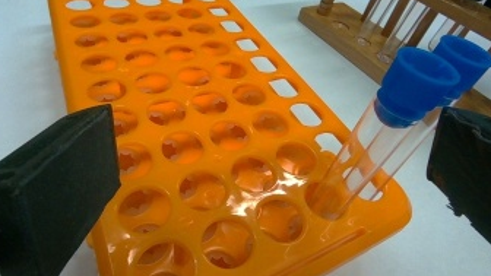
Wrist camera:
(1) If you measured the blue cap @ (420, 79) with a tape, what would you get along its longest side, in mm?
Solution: about 22mm
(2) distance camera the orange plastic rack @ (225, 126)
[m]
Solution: about 0.154m
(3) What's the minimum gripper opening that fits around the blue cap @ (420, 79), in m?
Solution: about 0.015m
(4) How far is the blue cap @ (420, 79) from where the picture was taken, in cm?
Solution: about 7.9cm
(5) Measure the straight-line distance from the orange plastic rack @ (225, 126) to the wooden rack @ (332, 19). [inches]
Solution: about 9.1in
